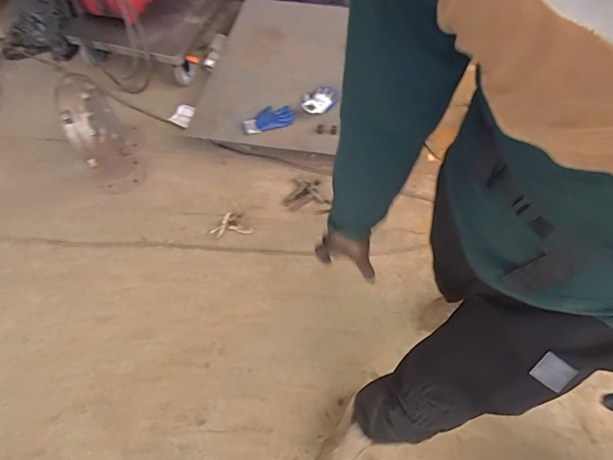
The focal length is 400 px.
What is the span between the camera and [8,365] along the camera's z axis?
1.353 m

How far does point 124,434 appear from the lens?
122.2 centimetres

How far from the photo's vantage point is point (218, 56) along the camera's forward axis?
189.7cm

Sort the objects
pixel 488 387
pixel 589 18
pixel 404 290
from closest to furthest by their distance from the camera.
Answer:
pixel 589 18, pixel 488 387, pixel 404 290

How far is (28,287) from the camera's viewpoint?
57.63 inches

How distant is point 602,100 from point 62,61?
2.275m

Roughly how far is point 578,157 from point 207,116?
1640 millimetres

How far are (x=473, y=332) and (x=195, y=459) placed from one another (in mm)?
974

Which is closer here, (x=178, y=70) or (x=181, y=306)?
(x=181, y=306)

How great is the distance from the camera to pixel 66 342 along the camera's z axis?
53.99 inches

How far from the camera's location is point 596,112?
0.732 ft

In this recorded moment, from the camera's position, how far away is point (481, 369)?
569 millimetres

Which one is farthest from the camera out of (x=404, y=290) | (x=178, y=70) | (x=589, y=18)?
(x=178, y=70)

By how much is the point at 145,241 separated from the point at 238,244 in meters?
0.349

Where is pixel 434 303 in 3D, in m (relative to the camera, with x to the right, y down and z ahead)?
(0.439, 0.251, 1.310)

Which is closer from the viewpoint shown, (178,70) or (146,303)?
(146,303)

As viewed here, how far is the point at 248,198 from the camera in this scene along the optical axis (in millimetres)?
1597

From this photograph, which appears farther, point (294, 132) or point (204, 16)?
point (204, 16)

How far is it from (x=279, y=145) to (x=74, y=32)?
1.072m

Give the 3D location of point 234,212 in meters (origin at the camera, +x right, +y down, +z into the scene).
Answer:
(-0.271, -0.067, 1.557)

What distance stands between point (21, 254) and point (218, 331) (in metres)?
0.798

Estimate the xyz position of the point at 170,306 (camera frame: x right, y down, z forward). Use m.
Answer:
(-0.465, 0.265, 1.417)

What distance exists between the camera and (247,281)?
1425 mm
